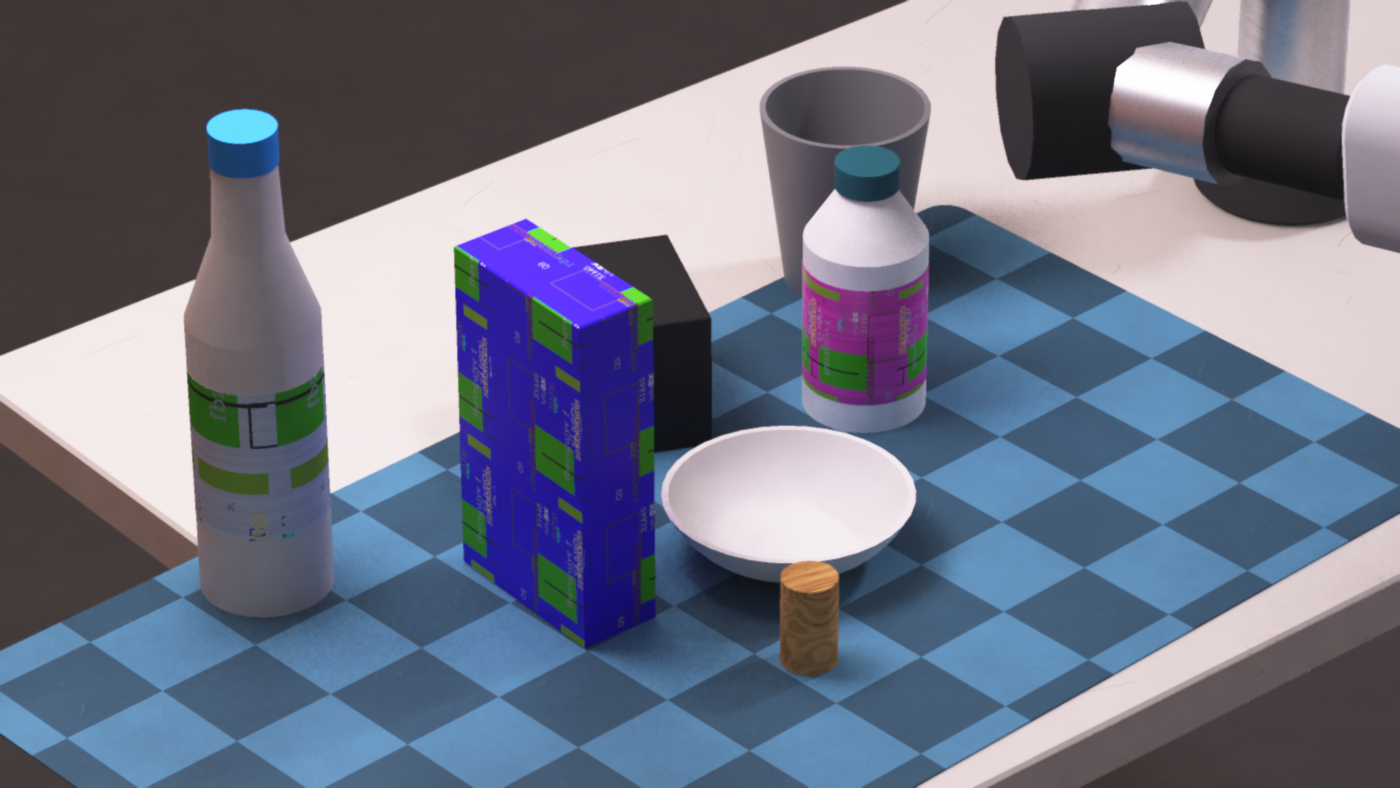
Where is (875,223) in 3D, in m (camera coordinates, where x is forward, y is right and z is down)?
(2.448, 0.080, -0.078)

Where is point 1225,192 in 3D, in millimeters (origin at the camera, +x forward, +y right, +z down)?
(2662, 262, -100)

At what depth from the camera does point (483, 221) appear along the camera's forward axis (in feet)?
8.752

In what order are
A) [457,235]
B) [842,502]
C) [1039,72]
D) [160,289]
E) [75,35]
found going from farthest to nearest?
[75,35]
[160,289]
[457,235]
[842,502]
[1039,72]

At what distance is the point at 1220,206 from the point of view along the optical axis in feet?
8.755

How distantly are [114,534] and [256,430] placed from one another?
1597 millimetres

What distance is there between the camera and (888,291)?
2456mm

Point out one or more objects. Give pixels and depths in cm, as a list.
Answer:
- bottle [256, 390]: 230.3 cm
- box [556, 431]: 229.9 cm

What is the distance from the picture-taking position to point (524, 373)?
230.4 cm

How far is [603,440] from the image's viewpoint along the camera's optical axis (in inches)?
90.32

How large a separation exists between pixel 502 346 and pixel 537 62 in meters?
2.216

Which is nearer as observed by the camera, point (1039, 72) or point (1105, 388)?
point (1039, 72)

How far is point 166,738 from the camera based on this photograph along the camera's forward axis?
2286 millimetres

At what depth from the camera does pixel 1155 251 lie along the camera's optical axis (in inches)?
103.92

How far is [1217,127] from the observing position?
2.200 meters

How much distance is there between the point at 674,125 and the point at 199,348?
507mm

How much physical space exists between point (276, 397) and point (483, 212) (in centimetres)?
38.7

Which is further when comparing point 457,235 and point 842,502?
point 457,235
